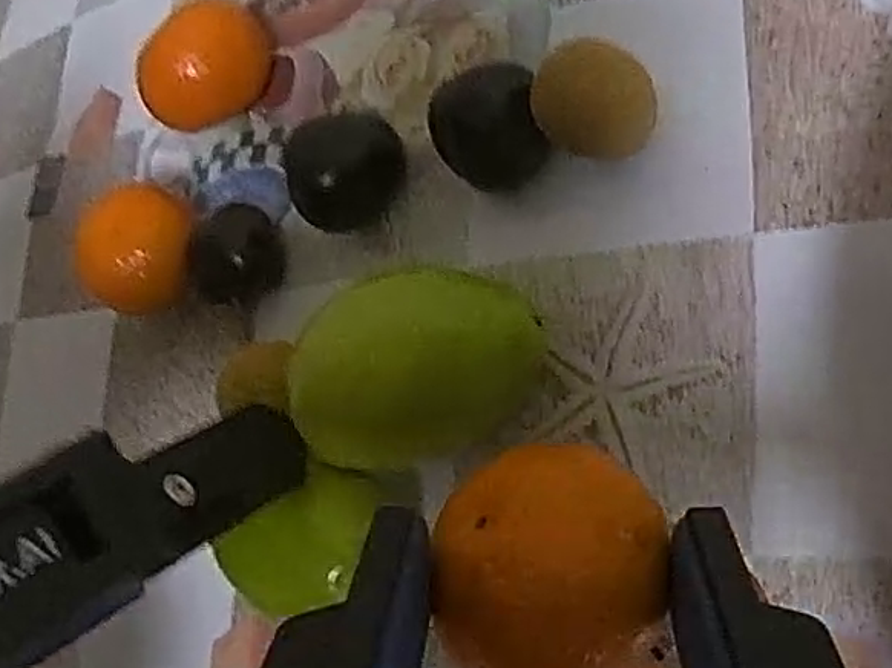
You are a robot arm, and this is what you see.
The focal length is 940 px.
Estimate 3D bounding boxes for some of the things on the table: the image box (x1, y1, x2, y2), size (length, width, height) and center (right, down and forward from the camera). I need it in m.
1. brown round fruit: [530, 38, 658, 161], [0.022, 0.021, 0.021], [0.032, -0.045, 0.184] m
2. black round fruit: [428, 61, 552, 193], [0.023, 0.022, 0.019], [0.011, -0.043, 0.200] m
3. black round fruit: [284, 110, 408, 233], [0.026, 0.023, 0.021], [-0.022, -0.037, 0.221] m

